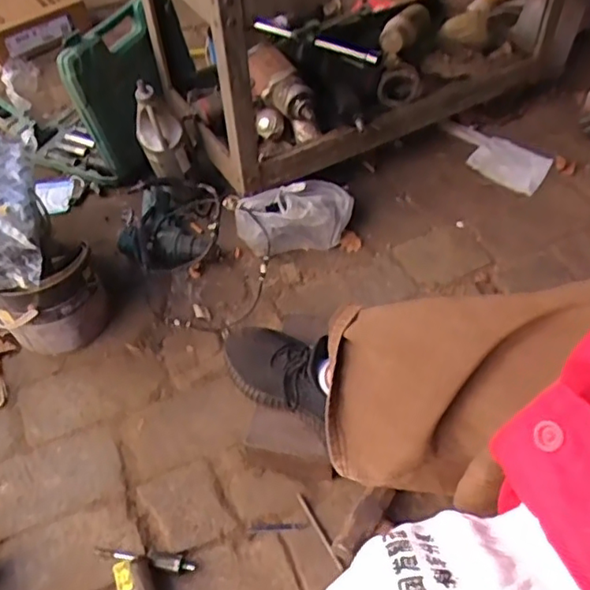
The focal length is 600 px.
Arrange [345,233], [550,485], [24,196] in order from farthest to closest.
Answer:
[345,233] > [24,196] > [550,485]

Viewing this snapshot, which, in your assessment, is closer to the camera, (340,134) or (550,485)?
(550,485)

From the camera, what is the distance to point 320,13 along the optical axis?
1.073 metres

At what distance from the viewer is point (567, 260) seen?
101.8 cm

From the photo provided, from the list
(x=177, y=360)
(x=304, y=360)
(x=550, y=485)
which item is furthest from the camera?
(x=177, y=360)

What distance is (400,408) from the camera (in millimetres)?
545

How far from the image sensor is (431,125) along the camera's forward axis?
114.8 cm

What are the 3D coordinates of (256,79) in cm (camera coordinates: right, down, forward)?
(-6.2, -34.8, 96.9)

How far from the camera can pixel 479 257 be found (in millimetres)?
1022

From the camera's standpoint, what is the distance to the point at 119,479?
2.582 feet

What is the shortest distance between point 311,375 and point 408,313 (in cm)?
20.3

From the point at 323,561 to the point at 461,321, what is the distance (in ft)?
1.310

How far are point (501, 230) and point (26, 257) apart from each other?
76.2cm

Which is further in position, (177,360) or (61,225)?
(61,225)

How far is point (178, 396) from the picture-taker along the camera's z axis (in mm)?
866

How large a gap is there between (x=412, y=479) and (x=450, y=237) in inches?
21.08

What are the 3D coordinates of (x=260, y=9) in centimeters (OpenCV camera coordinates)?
(-4.4, -37.0, 77.7)

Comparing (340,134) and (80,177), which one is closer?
(340,134)

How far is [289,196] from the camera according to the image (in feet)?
3.154

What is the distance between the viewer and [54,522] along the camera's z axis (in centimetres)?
75.3

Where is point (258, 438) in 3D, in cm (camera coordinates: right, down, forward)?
(-4.6, 18.2, 76.1)

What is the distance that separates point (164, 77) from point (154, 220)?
256mm

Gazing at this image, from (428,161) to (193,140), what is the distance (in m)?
0.431
